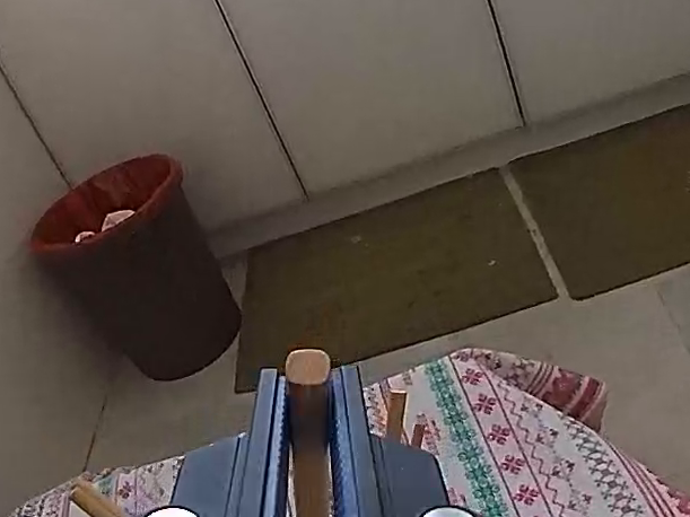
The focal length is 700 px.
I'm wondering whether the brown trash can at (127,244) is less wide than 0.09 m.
no
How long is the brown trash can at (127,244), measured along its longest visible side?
Estimated 0.365 m.
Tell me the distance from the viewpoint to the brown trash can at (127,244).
0.960 m, roughly.
